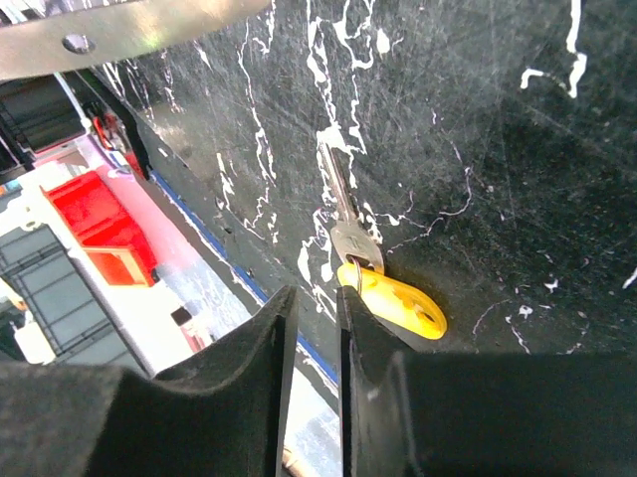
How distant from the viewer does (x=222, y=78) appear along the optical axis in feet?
0.551

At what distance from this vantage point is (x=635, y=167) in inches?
2.68

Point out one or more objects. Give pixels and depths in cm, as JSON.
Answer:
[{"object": "key", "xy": [391, 301], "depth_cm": 14.8}]

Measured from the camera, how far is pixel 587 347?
0.096m

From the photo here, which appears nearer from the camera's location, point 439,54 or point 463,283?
point 439,54

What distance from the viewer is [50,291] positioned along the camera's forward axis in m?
2.385

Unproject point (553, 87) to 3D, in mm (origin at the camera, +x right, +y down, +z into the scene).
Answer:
(40, -26, 72)

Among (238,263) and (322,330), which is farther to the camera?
(238,263)

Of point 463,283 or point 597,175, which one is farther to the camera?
point 463,283

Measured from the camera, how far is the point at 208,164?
0.776 feet

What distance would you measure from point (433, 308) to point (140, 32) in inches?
4.64

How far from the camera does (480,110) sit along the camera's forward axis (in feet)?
0.281

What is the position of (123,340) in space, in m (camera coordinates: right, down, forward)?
(-0.993, 0.522, 2.236)

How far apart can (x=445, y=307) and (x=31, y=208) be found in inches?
56.72

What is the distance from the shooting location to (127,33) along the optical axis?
12.2 cm

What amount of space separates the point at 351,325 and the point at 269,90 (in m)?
0.086

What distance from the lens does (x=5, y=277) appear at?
245.6 centimetres

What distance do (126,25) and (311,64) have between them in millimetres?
51
